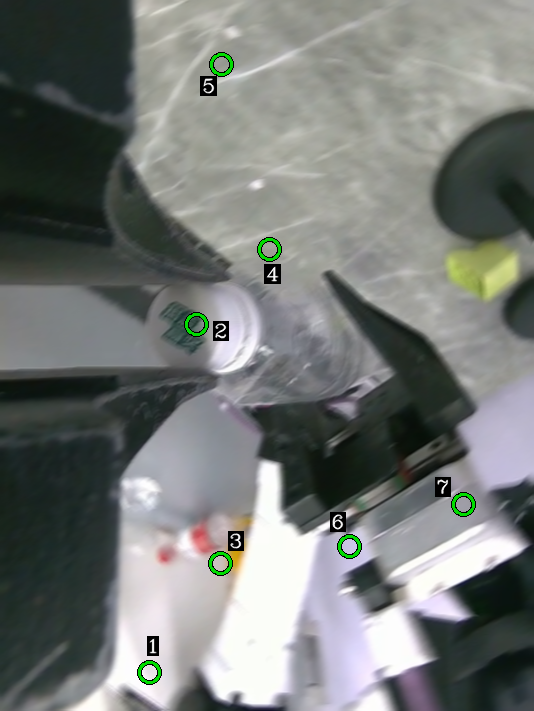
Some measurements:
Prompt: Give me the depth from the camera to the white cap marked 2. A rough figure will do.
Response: 12 centimeters.

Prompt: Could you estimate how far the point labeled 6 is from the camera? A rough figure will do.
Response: 69 centimeters.

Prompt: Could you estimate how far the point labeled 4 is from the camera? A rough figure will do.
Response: 42 centimeters.

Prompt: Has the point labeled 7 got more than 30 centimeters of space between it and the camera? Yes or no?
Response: No.

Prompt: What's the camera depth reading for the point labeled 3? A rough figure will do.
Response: 86 centimeters.

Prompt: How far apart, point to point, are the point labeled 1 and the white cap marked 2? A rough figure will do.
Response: 90 centimeters.

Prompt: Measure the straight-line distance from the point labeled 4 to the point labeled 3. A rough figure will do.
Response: 66 centimeters.

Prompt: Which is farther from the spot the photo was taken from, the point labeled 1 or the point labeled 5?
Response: The point labeled 1.

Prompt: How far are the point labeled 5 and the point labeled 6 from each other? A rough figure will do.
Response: 64 centimeters.

